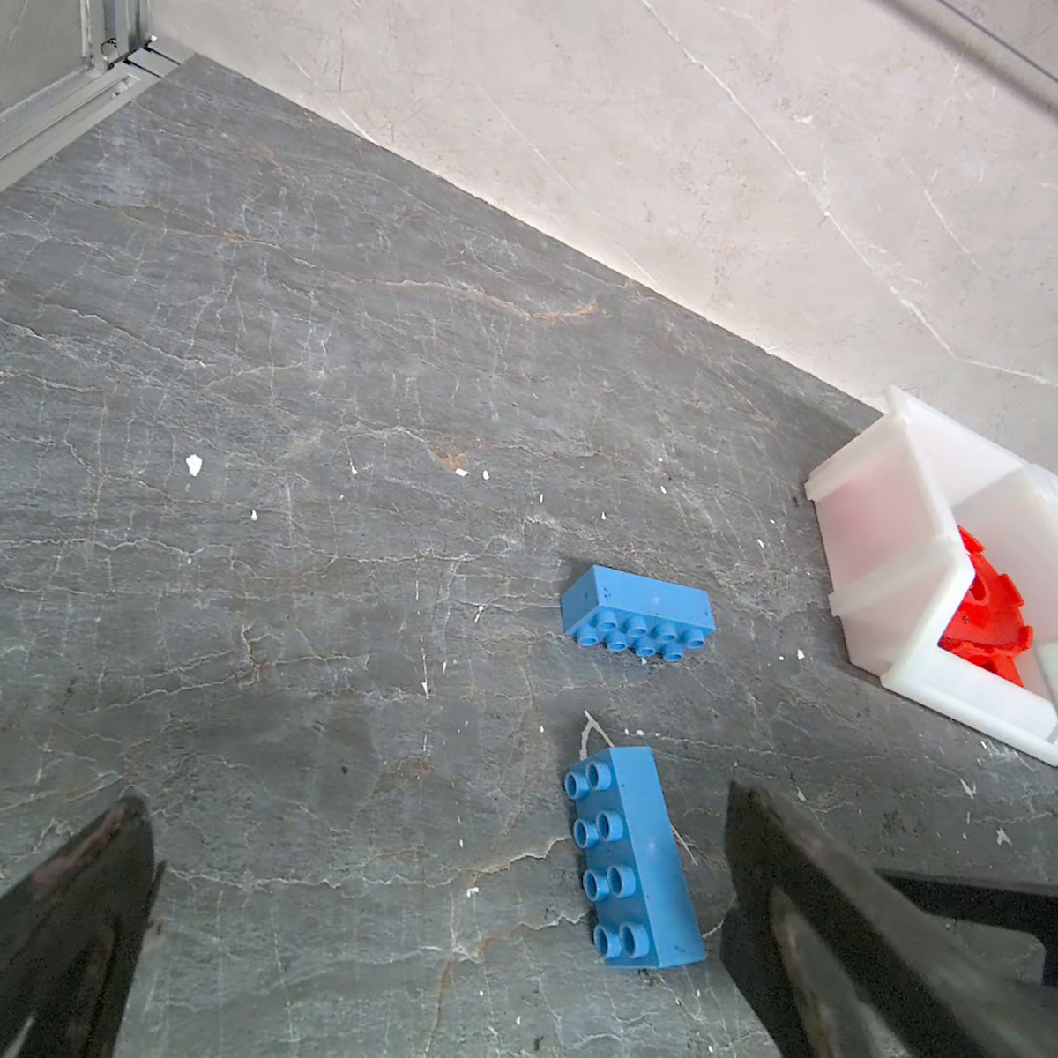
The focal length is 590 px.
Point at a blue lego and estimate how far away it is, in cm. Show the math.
Position in the image: (623, 835)
Edges: (584, 873), (676, 849)
Size in the image = sqrt((676 - 584)^2 + (873 - 849)^2) = 95 px
Physical size: about 3.6 cm
Distance from the camera = focal length * physical size / size in the image = 590 * 3.6 / 95 = 22.4 cm
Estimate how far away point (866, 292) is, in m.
0.514
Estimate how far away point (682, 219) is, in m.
0.500
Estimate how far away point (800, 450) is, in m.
0.455
